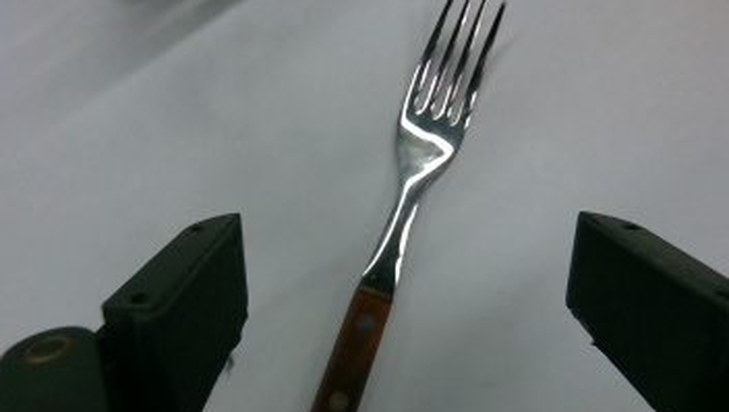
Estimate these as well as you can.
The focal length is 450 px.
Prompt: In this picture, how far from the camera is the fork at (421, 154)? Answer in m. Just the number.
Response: 0.161

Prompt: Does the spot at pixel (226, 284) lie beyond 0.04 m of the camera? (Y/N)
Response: Y

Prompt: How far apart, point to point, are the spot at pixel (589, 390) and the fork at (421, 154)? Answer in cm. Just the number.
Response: 10.3

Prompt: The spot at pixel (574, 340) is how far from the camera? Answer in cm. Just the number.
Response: 15.8

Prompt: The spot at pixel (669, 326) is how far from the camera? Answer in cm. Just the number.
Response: 7.2

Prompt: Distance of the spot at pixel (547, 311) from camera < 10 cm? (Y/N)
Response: N

